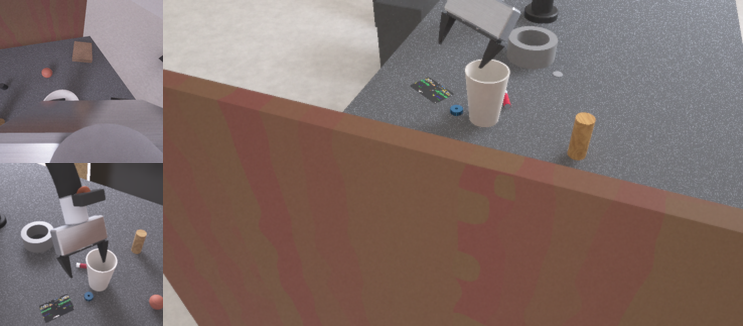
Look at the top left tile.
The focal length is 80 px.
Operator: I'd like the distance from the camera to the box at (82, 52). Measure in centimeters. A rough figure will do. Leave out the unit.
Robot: 38
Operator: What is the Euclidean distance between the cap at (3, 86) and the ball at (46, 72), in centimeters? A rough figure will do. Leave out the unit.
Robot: 15
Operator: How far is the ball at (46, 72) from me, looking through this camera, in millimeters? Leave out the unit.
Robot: 284
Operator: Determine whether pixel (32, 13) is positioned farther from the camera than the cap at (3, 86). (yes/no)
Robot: Yes
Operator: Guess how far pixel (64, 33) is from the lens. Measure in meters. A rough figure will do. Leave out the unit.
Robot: 0.54
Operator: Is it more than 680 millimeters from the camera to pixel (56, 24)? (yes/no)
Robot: No
